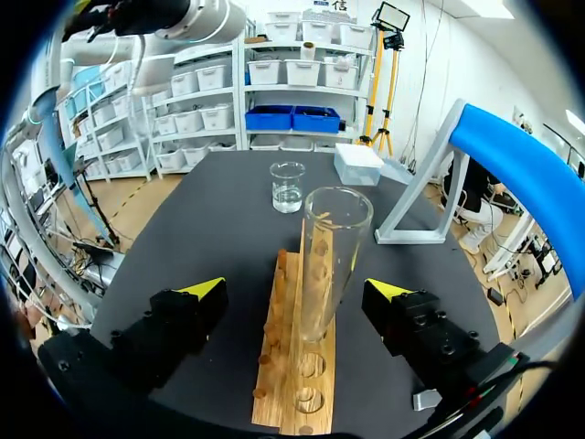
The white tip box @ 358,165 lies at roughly 43.4 centimetres from the camera.
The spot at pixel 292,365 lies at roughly 15.7 centimetres from the camera.
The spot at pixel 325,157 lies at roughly 60.1 centimetres from the camera.
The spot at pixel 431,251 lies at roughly 30.1 centimetres from the camera.
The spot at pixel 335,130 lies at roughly 158.3 centimetres from the camera.
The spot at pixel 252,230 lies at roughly 33.7 centimetres from the camera.
